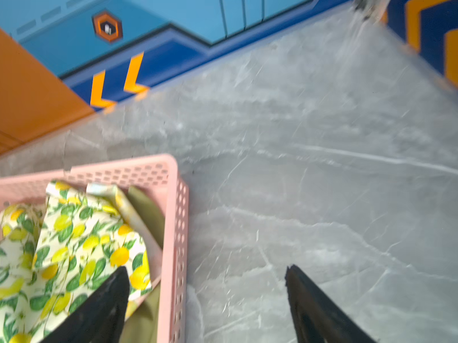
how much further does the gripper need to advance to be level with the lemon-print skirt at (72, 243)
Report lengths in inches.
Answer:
4.5 inches.
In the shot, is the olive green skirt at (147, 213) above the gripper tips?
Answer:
Yes.
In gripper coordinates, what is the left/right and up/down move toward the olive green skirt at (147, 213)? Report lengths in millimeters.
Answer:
In the gripper's own frame, pointing the fingers straight at the olive green skirt at (147, 213) calls for a shift of 91 millimeters left and 95 millimeters down.
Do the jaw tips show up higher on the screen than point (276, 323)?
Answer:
Yes.
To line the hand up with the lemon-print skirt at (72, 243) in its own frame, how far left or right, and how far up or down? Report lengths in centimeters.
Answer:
The gripper should go 17.3 centimeters left and 10.2 centimeters down.
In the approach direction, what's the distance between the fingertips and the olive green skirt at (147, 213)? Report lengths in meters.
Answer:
I'd say 0.161 meters.
